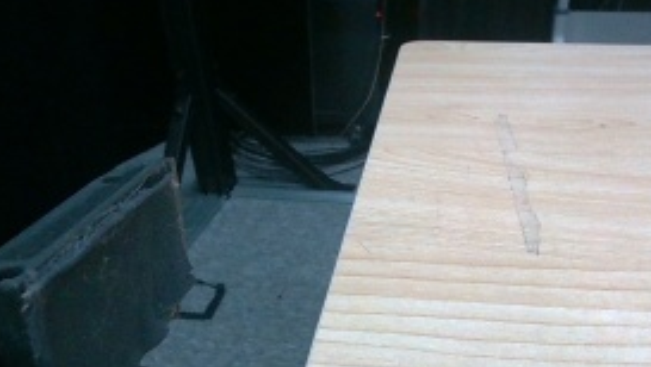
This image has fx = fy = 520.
In this photo, of the spot at (251,56) and the spot at (585,5), the one closer to the camera is the spot at (585,5).
In this photo, of the spot at (635,315) and the spot at (337,115), the one closer to the camera is the spot at (635,315).
Measured from the camera, the spot at (363,96) is 4 ft away.
The depth at the spot at (263,27) is 4 ft.
Taking depth into account, the spot at (337,115) and the spot at (585,5) are 2 ft apart.
